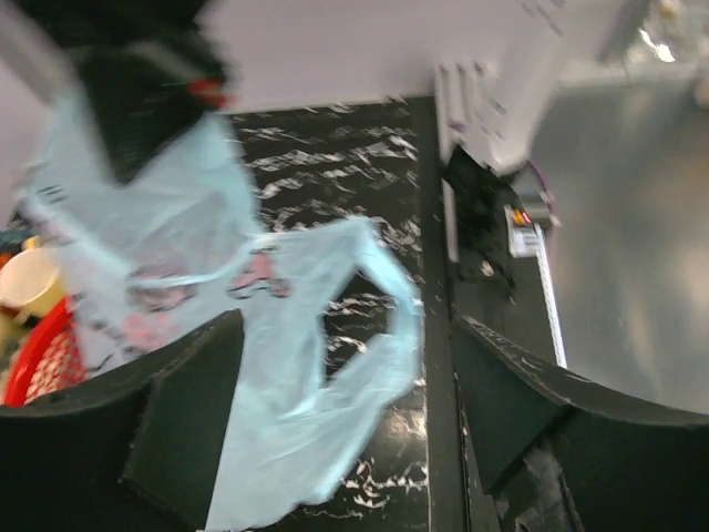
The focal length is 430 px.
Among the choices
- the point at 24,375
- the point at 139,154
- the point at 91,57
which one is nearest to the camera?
the point at 91,57

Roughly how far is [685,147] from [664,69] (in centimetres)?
16.6

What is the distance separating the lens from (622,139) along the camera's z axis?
2.153 ft

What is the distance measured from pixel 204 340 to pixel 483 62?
79.5cm

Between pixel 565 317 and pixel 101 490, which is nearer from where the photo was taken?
pixel 101 490

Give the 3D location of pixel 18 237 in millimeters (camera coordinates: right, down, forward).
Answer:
(-491, -47, 621)

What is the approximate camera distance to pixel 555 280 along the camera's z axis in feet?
1.874

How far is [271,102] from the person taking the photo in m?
0.782

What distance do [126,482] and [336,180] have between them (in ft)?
2.100

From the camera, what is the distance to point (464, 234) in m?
0.607

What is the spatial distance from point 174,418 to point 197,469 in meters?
0.023

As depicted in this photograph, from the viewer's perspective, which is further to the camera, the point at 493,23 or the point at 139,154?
the point at 493,23

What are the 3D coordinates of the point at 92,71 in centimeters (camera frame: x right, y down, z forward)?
(-12.3, -9.2, 19.9)

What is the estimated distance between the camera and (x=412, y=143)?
2.311 feet

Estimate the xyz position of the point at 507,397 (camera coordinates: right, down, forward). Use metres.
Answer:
(0.034, 0.028, 0.095)

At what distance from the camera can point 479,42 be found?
72.3 cm

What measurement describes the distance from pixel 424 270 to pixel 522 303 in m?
0.135

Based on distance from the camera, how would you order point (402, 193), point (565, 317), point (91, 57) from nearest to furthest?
point (91, 57) < point (565, 317) < point (402, 193)

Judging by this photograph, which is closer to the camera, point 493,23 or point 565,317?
point 565,317

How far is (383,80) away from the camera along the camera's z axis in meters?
0.787

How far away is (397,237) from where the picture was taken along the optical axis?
63.2cm

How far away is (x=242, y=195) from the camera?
290 millimetres

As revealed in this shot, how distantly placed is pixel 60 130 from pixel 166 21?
0.363 feet
